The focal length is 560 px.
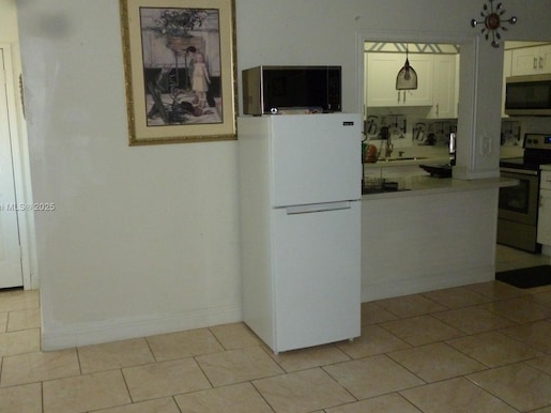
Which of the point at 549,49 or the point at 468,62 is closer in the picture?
the point at 468,62

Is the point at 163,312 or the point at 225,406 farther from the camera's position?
the point at 163,312

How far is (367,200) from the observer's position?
4.06 meters

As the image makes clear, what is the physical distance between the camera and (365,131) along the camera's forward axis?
6.40 m

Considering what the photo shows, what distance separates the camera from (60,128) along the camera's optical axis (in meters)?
3.25

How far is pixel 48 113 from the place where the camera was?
3.21 m

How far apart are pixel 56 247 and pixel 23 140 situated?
1515 millimetres

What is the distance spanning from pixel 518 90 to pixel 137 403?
4695mm

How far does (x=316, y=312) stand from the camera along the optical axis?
11.0 ft

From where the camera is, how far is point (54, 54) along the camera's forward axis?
3.18m

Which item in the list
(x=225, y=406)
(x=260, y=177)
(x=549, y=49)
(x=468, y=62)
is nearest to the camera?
(x=225, y=406)

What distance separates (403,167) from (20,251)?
153 inches

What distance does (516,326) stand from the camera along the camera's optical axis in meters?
3.74

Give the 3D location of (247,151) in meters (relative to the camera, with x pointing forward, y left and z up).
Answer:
(3.45, 0.17, 0.34)

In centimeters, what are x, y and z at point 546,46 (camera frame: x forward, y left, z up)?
(543, -260, 154)

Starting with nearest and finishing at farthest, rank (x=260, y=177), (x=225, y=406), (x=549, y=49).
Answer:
(x=225, y=406) < (x=260, y=177) < (x=549, y=49)

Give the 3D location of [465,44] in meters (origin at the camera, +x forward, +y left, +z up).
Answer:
(4.35, -1.47, 1.25)

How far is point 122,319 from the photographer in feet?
11.7

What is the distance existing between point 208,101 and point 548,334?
8.66 ft

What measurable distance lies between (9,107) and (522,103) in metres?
4.70

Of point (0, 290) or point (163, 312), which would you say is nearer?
point (163, 312)

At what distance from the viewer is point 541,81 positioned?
5.30 meters

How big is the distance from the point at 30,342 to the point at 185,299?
102cm
